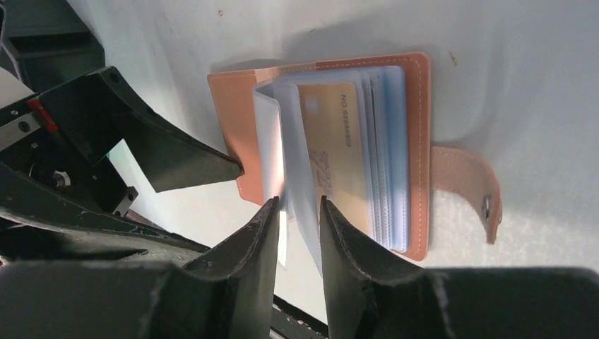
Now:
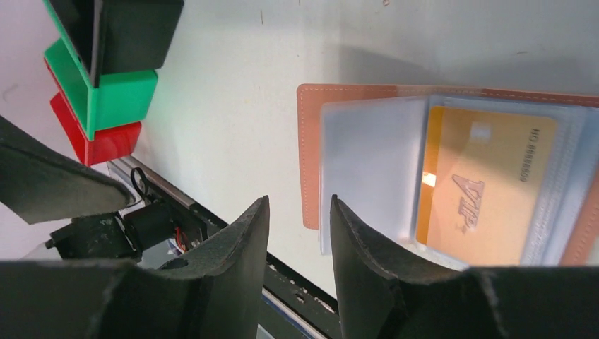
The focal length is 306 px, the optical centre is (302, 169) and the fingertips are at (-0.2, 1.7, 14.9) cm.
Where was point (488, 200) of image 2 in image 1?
[333, 169]
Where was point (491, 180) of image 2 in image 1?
[330, 149]
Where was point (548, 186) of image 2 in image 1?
[366, 148]
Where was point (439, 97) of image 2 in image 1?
[282, 79]
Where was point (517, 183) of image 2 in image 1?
[346, 149]
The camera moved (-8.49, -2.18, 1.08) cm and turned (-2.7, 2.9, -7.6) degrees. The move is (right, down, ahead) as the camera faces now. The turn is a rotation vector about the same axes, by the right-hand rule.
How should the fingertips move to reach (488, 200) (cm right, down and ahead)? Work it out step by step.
Same point in image 1: (333, 169)
Lens distortion: small
With the camera's turn undone = (333, 169) rotated by (2.7, -2.9, 7.6) degrees = (318, 158)
Parallax in x = 318 - 488 = -170 px
Pixels from centre = 318 - 302 = 16 px
Depth = (focal length · move right - pixels from centre · move ahead) / parallax = (306 · (-8.49) - 16 · 1.08) / (-170) = (-2597.94 - 17.28) / (-170) = -2615.22 / (-170) = 15.4 cm
Right of the camera = (x - centre x) · depth / focal length = (488 - 302) · 15.4 / 306 = 9.4 cm
Down from the camera = (y - centre y) · depth / focal length = (200 - 169) · 15.4 / 306 = 1.6 cm
Offset = (right, down, depth) - fingertips = (9.4, 1.6, 15.4) - (-0.2, 1.7, 14.9) = (9.6, -0.1, 0.5) cm
Between the fingers? no
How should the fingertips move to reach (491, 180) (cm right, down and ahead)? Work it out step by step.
Same point in image 1: (330, 149)
Lens distortion: small
With the camera's turn undone = (330, 149) rotated by (2.7, -2.9, 7.6) degrees = (318, 137)
Parallax in x = 318 - 491 = -173 px
Pixels from centre = 318 - 302 = 16 px
Depth = (focal length · move right - pixels from centre · move ahead) / parallax = (306 · (-8.49) - 16 · 1.08) / (-173) = (-2597.94 - 17.28) / (-173) = -2615.22 / (-173) = 15.1 cm
Right of the camera ≈ 9.5 cm
Down from the camera ≈ 0.5 cm
Offset = (right, down, depth) - fingertips = (9.5, 0.5, 15.1) - (-0.2, 1.7, 14.9) = (9.7, -1.2, 0.2) cm
Between the fingers? no
